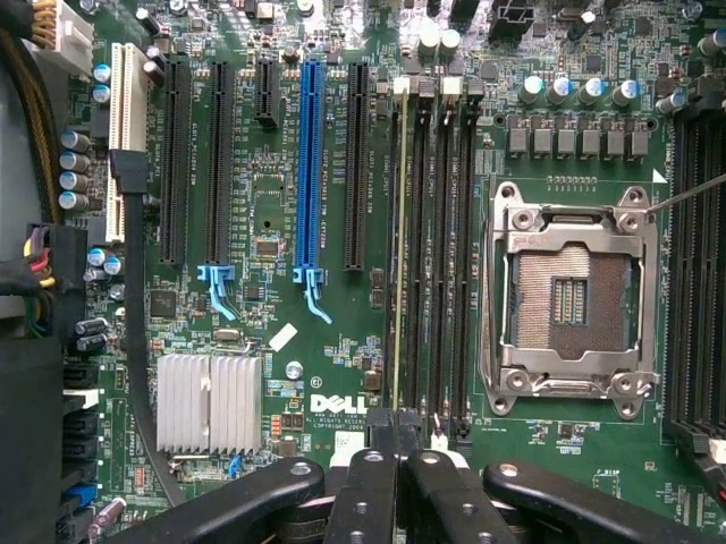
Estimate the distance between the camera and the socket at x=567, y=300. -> roughly 7.7 inches
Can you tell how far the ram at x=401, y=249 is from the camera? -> roughly 7.6 inches
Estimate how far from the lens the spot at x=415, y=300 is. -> roughly 7.8 inches
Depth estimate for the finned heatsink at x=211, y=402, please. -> roughly 7.6 inches
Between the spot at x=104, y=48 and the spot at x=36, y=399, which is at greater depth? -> the spot at x=104, y=48
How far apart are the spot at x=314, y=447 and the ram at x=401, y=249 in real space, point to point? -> roughly 3.8 inches
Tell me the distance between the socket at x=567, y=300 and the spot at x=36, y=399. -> roughly 8.6 inches
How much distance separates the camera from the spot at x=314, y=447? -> roughly 7.9 inches
